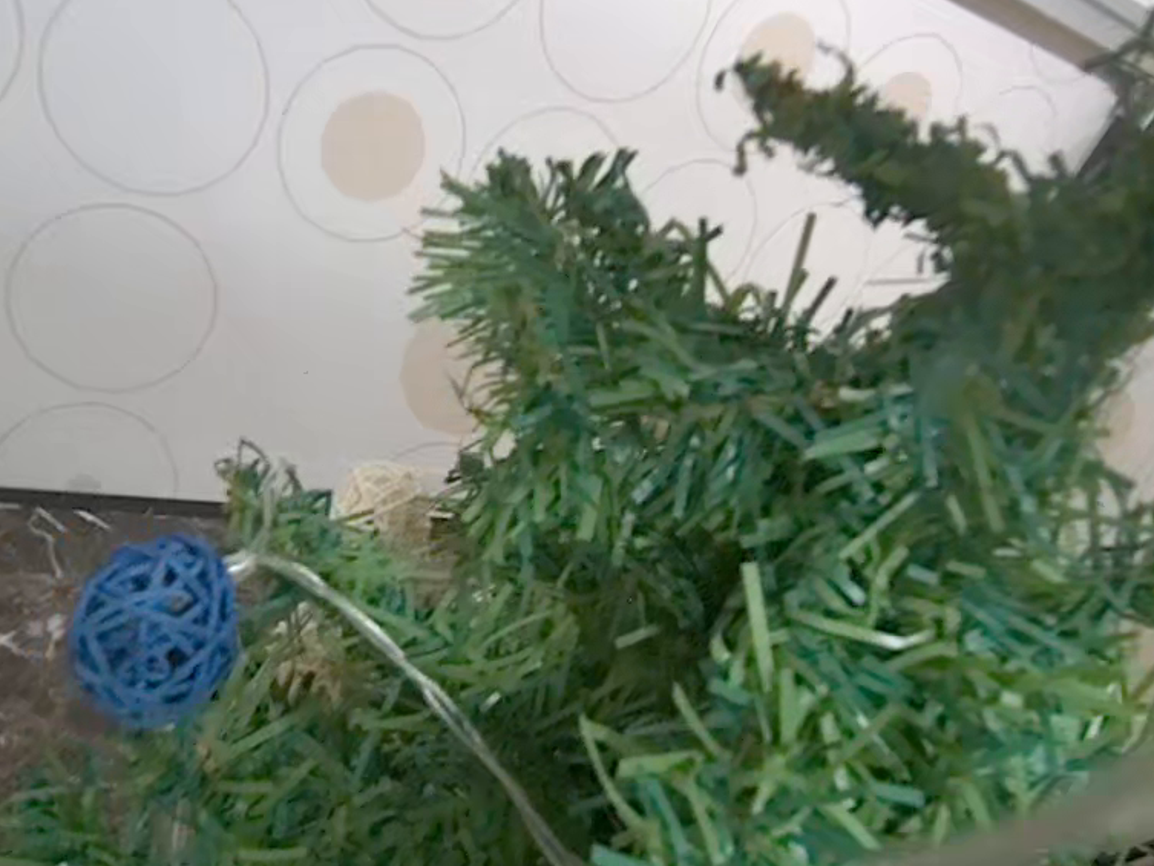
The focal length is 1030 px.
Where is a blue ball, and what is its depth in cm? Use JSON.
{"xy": [157, 626], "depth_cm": 15.9}
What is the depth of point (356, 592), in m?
0.182
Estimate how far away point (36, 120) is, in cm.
48.2
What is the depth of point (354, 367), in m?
0.638
